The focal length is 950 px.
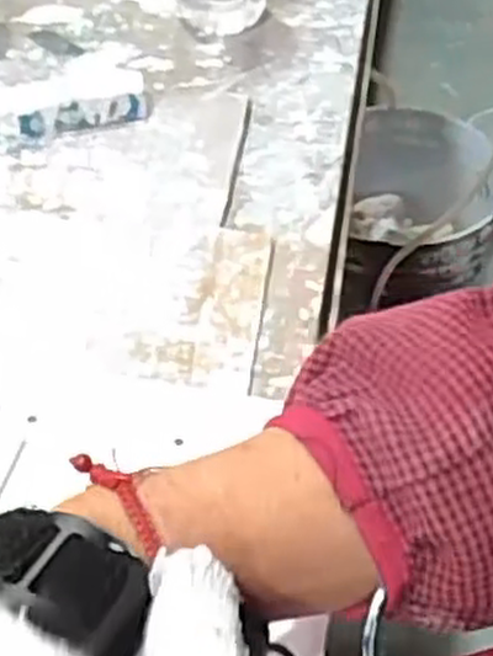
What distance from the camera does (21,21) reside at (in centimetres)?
66.3

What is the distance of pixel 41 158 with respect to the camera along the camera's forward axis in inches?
21.40

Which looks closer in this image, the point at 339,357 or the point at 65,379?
the point at 339,357

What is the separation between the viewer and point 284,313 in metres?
0.462

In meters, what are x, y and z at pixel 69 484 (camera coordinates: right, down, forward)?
(-0.070, 0.063, 0.380)

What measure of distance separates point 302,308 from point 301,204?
0.080 m

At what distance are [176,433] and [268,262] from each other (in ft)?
0.406

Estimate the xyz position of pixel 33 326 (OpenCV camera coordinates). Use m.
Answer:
(-0.098, 0.000, 0.447)

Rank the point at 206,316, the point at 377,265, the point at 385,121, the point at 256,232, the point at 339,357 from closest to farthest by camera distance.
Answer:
the point at 339,357 < the point at 206,316 < the point at 256,232 < the point at 377,265 < the point at 385,121

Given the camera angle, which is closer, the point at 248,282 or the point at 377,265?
the point at 248,282

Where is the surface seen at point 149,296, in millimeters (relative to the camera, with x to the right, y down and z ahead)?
(-46, -15, 466)

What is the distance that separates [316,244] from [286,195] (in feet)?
0.146

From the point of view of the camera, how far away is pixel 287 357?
0.444 m

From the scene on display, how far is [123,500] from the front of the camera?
0.828 feet

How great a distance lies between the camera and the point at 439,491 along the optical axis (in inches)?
9.73

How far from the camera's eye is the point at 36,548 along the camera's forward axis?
23.4 cm

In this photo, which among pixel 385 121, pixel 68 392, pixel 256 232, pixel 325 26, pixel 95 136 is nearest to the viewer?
pixel 68 392

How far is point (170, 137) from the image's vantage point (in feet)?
1.841

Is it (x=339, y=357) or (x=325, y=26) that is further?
(x=325, y=26)

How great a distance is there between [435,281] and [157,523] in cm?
98.7

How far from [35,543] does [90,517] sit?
0.018 meters

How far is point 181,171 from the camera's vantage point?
1.757 ft

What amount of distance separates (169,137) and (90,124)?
0.151 feet
